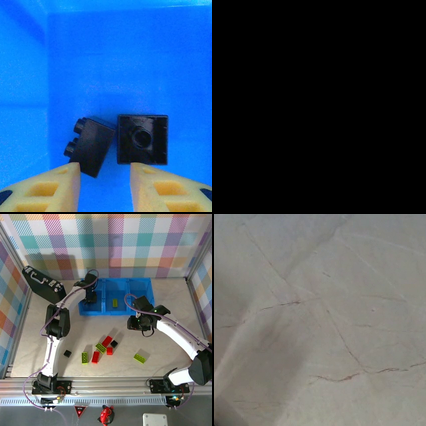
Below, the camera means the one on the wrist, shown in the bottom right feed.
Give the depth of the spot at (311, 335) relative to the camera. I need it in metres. roughly 0.236 metres
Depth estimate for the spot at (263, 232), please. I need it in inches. roughly 9.5 inches
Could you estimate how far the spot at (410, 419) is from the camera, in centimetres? roughly 22.4 centimetres
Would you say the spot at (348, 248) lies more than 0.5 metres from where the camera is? no
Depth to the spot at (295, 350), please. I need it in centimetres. roughly 23.8 centimetres
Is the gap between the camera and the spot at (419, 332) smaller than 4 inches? no
